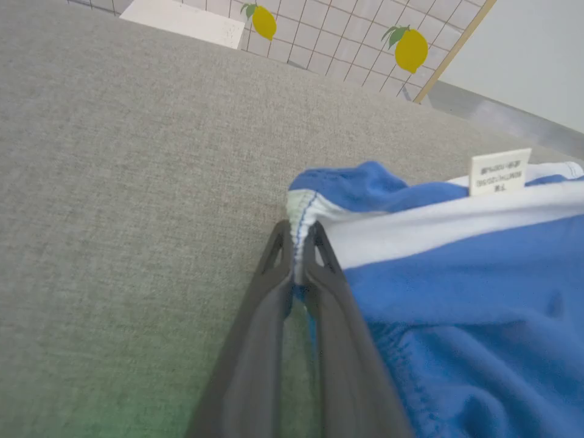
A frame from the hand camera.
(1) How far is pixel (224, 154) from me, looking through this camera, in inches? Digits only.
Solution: 5.6
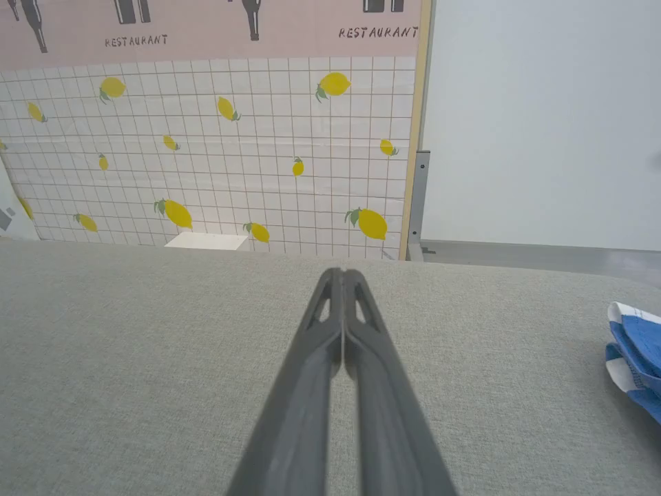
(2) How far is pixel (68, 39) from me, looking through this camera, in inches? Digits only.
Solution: 32.9
